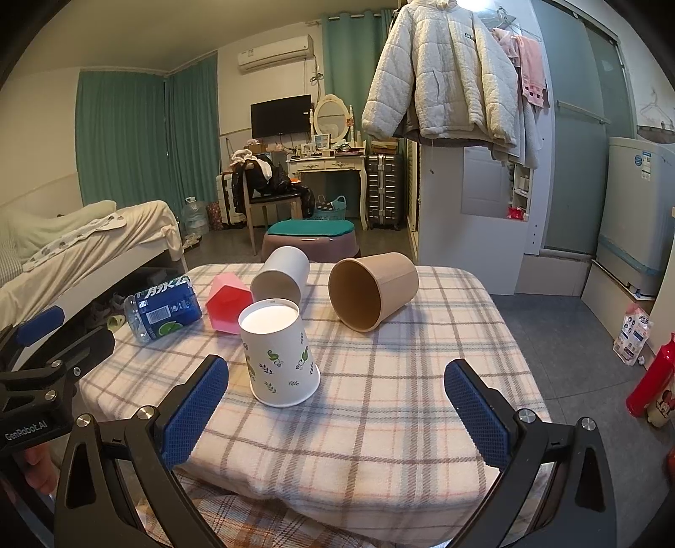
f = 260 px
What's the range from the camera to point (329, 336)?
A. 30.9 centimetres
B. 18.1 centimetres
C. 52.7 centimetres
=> A.
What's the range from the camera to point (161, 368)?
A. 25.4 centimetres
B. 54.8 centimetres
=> A.
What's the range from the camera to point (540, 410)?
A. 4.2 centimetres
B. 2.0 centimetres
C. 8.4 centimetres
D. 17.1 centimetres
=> D.
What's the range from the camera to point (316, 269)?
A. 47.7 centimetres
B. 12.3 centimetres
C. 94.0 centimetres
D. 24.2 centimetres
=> A.
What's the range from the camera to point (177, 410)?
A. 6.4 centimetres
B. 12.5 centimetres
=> A.
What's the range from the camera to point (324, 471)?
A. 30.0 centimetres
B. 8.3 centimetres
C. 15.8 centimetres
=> C.
